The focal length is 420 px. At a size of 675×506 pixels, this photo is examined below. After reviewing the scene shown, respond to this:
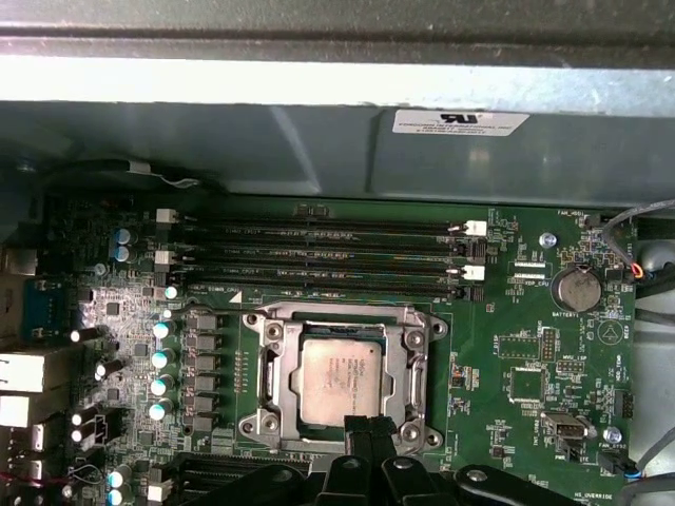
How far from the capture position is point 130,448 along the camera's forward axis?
0.216m

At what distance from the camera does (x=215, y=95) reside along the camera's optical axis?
2.55 inches

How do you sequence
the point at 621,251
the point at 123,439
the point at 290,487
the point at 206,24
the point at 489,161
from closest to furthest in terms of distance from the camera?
the point at 206,24
the point at 290,487
the point at 489,161
the point at 621,251
the point at 123,439

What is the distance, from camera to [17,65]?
0.217ft

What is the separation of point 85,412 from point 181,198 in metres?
0.119

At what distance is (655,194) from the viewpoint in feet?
0.567

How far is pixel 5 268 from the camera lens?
0.194 m

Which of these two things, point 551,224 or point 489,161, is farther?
point 551,224

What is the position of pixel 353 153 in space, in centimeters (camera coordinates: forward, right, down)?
(13.2, 0.5, -3.3)

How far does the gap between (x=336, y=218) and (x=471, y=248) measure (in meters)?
0.067

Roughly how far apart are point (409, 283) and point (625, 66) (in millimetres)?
152

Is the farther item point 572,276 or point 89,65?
point 572,276

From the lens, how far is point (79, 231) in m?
0.219

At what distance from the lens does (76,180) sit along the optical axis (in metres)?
0.196

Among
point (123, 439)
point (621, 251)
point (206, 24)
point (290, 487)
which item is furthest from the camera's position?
point (123, 439)

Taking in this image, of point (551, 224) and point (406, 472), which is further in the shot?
point (551, 224)

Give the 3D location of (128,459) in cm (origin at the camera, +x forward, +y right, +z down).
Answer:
(21.6, -11.0, 10.5)

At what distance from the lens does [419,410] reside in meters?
0.202

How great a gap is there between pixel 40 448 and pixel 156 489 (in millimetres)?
63

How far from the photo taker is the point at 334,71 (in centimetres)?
6.3

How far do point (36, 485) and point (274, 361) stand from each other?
0.133m

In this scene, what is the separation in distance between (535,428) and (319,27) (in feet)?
0.694

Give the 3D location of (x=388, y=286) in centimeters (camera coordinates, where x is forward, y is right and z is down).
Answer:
(20.8, 2.5, 1.4)
